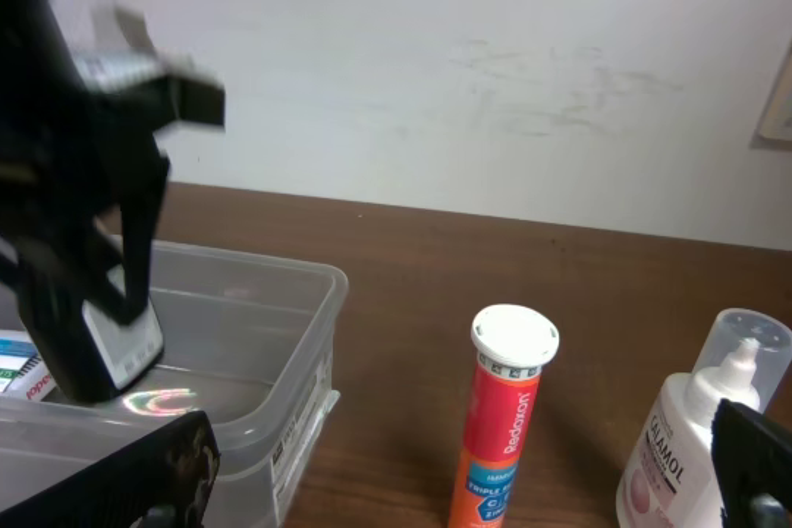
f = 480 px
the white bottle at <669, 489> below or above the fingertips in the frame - Below.
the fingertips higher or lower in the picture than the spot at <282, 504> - Higher.
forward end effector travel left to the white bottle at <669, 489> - 8.4 centimetres.
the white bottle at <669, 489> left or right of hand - Right.
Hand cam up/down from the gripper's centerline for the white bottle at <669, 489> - Down.
